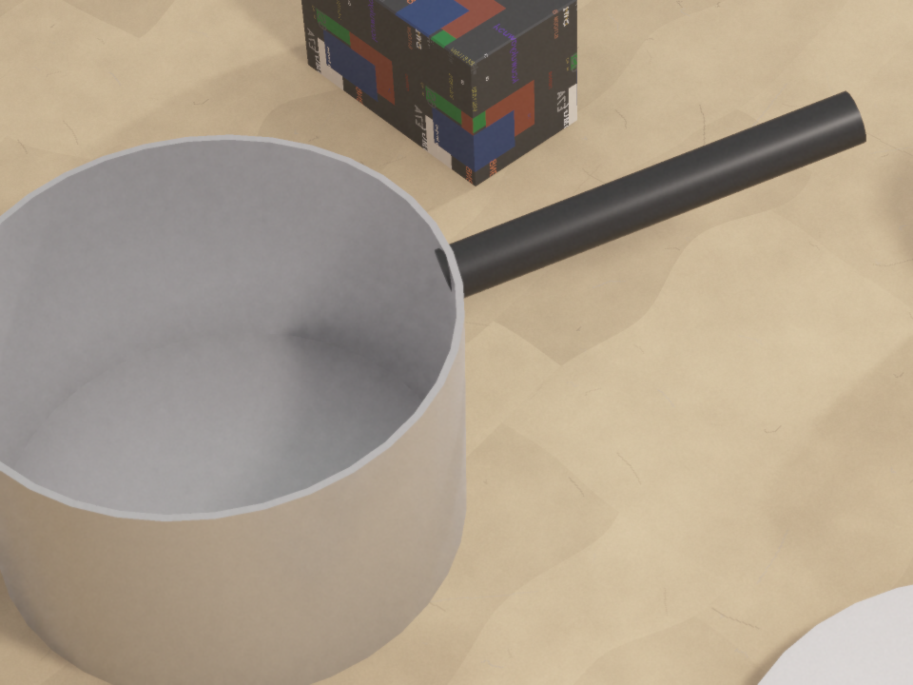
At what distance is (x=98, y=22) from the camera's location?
1.203 metres

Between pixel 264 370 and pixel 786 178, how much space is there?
0.862 ft

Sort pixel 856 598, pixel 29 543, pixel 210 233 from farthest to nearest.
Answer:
1. pixel 210 233
2. pixel 856 598
3. pixel 29 543

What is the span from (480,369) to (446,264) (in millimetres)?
123

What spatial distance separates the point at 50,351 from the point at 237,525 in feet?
0.642

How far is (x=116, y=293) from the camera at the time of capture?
101.1 centimetres

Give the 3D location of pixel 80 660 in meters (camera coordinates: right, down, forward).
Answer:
(-0.146, 0.123, 0.927)

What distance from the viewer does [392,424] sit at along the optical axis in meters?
1.009

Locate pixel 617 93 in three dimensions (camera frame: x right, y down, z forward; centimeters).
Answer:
(7.8, -12.0, 115.2)

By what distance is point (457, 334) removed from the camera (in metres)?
0.891

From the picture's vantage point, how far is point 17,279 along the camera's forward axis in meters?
0.963

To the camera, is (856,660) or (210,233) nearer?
(856,660)

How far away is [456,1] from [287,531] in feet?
1.081

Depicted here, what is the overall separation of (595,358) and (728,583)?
0.433ft

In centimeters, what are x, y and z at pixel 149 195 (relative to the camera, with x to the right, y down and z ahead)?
(-12.6, -6.0, 98.4)

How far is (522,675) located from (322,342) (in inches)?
7.62

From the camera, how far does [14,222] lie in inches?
37.27

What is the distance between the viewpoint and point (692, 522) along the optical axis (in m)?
0.972

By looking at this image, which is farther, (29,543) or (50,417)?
(50,417)

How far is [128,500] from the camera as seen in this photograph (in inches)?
38.79

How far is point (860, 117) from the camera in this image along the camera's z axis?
3.032 ft

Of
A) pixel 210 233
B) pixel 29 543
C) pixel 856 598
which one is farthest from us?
pixel 210 233
